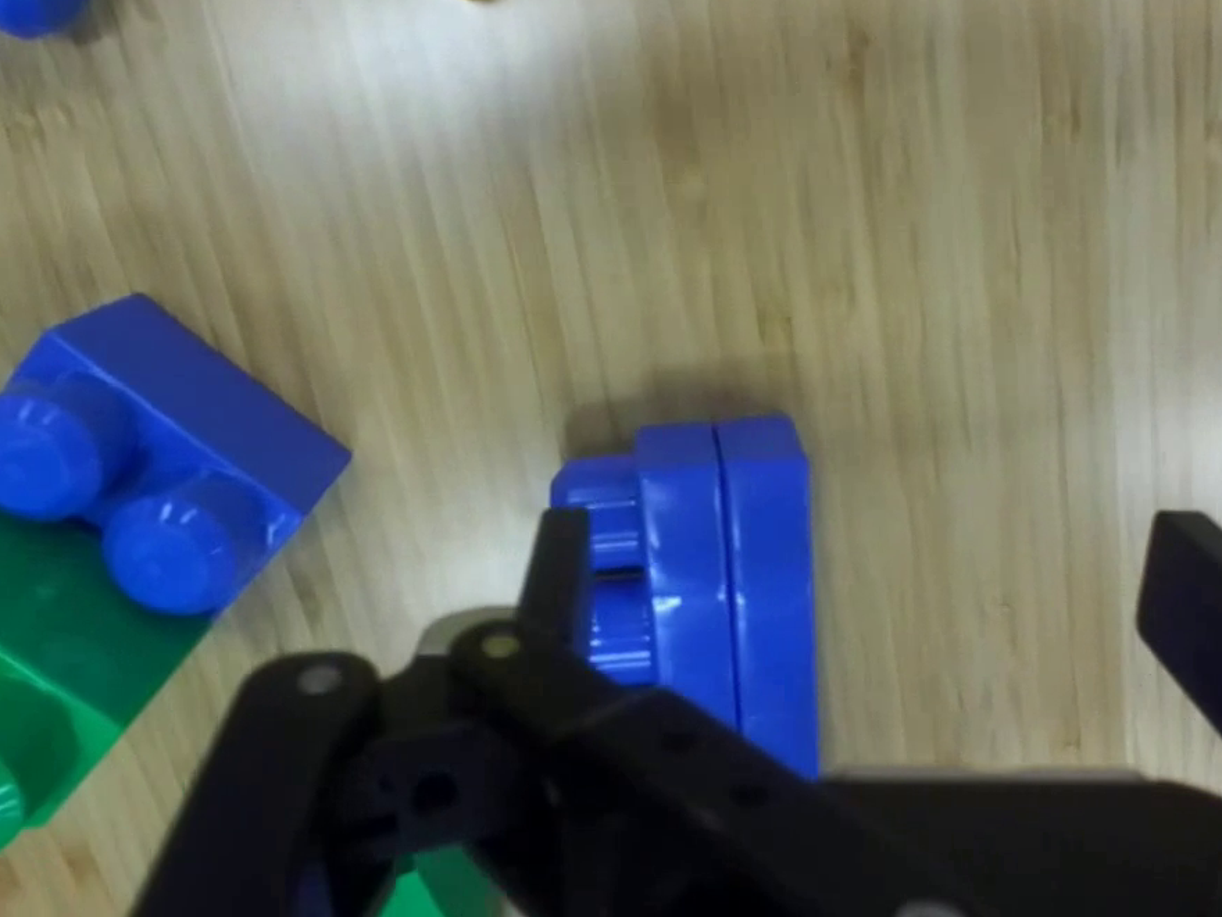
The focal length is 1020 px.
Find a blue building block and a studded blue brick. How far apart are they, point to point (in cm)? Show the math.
Blue building block: at (132, 436), depth ≈ 20.5 cm
Studded blue brick: at (645, 492), depth ≈ 22.1 cm
Offset across the image ≈ 10.3 cm
Depth offset = 22.1 - 20.5 = 1.6 cm
Total distance = sqrt(offset across the image^2 + depth offset^2) = sqrt(10.3^2 + 1.6^2) = 10.4 cm
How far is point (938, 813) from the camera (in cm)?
9.0
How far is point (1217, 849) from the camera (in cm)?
8.6
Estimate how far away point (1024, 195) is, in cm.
23.6
